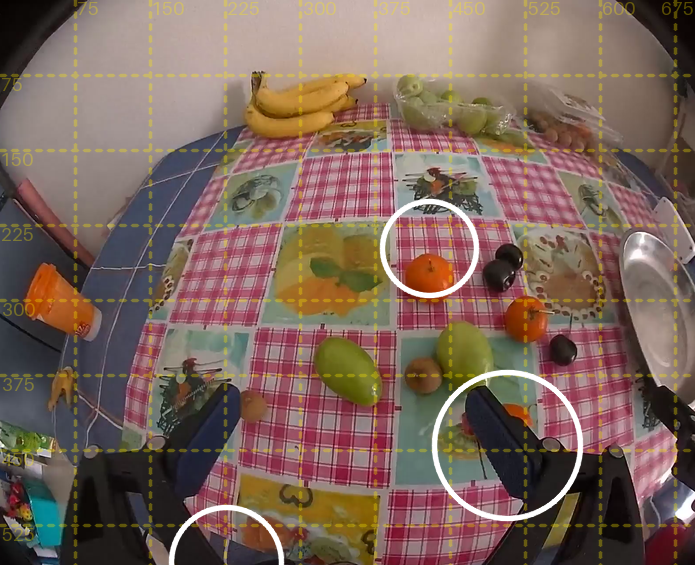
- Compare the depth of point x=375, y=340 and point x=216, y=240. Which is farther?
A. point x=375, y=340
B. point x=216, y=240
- B
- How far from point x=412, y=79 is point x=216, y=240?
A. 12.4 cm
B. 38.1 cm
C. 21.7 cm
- B
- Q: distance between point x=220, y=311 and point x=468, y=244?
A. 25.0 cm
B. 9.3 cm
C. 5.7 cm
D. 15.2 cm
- A
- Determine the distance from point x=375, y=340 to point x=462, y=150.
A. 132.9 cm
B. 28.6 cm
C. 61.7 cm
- B
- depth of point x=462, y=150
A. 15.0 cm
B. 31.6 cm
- B
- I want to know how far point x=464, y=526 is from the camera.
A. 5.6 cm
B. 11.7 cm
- B
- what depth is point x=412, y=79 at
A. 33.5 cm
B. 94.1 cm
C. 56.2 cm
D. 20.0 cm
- A
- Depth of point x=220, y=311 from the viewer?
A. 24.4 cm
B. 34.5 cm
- A
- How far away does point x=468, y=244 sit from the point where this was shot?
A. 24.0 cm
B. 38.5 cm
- A
